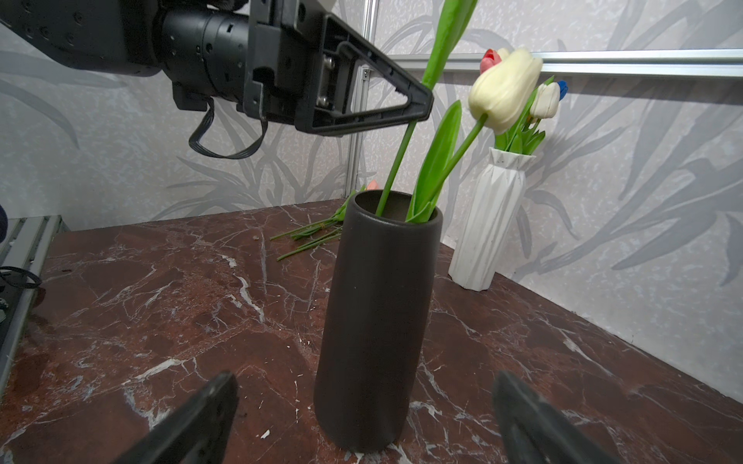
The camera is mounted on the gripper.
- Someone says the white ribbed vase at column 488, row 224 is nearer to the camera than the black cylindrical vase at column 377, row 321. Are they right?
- No
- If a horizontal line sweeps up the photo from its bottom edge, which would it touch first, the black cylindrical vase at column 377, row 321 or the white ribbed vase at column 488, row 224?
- The black cylindrical vase
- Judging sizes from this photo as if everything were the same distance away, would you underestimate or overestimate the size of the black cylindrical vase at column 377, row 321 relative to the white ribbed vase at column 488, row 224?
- Overestimate
